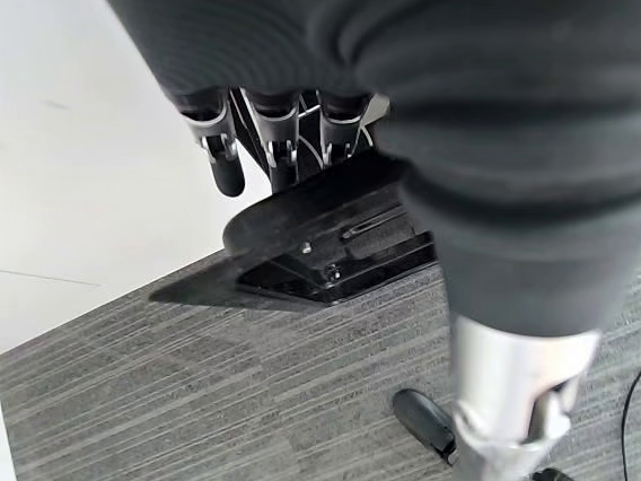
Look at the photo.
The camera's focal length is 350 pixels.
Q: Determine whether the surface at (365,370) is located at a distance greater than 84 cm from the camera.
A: No.
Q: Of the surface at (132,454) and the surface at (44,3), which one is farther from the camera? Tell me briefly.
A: I think the surface at (132,454).
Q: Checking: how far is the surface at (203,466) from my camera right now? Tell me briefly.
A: Its depth is about 64.5 cm.
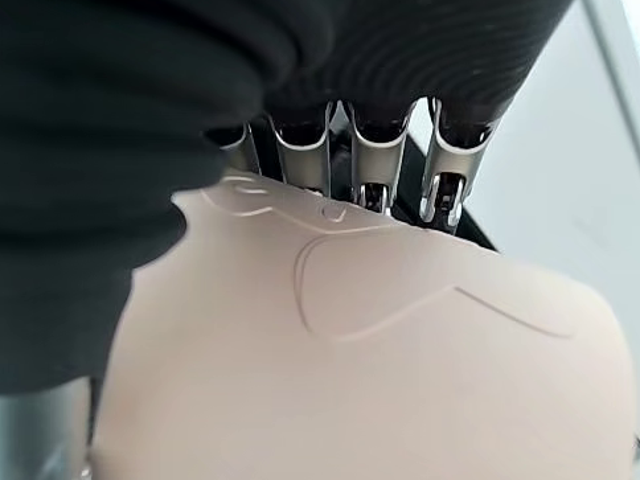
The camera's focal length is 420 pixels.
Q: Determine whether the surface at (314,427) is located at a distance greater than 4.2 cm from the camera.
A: Yes.
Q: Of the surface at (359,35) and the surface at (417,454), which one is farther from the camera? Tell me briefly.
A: I think the surface at (417,454).
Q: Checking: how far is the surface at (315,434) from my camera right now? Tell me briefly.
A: Its depth is about 9.3 cm.
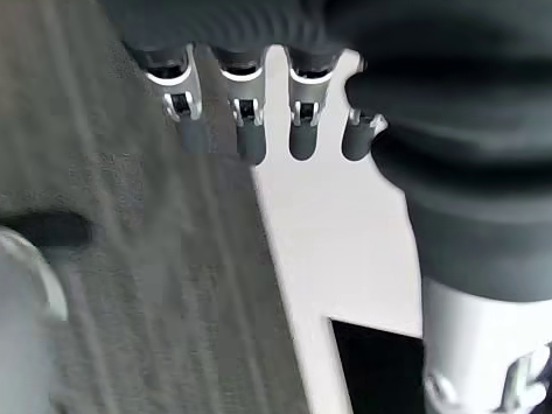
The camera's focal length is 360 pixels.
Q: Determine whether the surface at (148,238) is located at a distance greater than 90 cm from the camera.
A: No.
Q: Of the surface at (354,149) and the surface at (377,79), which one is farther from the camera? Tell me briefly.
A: I think the surface at (354,149).
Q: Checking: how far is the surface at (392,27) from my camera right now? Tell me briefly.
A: Its depth is about 5.6 cm.
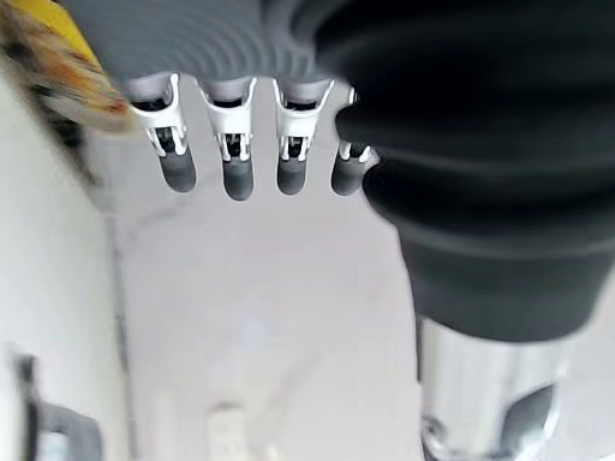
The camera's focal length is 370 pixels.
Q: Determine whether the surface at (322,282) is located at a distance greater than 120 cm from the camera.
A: No.
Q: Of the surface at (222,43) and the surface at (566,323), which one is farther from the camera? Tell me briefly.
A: I think the surface at (566,323).
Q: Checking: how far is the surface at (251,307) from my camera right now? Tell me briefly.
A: Its depth is about 74.8 cm.
